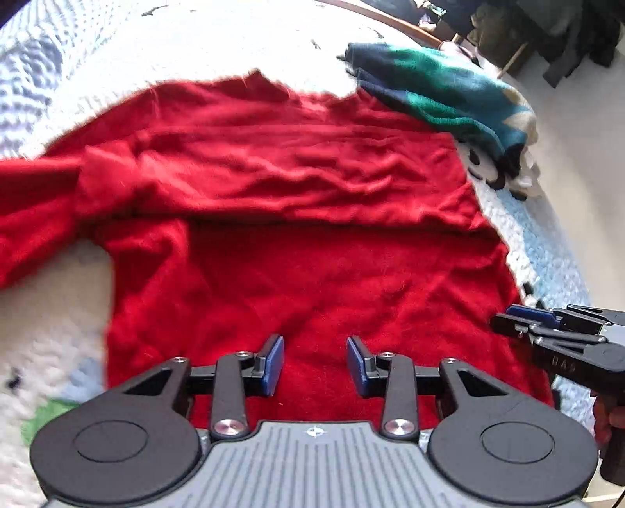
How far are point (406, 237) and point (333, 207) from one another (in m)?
0.068

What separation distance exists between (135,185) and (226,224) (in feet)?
0.223

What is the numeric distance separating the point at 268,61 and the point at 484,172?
356 millimetres

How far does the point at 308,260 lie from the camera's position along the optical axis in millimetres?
198

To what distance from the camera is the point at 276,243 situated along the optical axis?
0.196 meters

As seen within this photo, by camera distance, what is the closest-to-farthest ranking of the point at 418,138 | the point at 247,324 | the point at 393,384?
the point at 393,384, the point at 247,324, the point at 418,138

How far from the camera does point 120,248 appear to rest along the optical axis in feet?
0.481

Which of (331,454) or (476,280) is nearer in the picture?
(331,454)

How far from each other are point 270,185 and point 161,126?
11.6cm

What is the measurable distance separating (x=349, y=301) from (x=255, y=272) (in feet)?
0.215

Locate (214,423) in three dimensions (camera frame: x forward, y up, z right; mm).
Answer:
(61, -37, -24)

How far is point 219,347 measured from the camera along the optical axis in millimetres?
156

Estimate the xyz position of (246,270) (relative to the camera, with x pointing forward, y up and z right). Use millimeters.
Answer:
(182, -1, -44)

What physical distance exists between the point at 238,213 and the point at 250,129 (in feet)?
0.325

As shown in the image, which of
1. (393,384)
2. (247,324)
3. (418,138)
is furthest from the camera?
(418,138)

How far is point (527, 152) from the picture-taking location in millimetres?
385

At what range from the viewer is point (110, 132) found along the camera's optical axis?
18.5cm

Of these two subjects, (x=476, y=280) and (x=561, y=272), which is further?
(x=561, y=272)

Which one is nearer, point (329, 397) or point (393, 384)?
point (393, 384)

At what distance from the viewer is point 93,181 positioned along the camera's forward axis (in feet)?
0.460

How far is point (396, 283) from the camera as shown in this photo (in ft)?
0.694

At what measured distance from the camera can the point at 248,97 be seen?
0.253 meters

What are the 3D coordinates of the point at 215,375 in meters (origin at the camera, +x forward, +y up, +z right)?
(0.085, -0.034, -0.032)
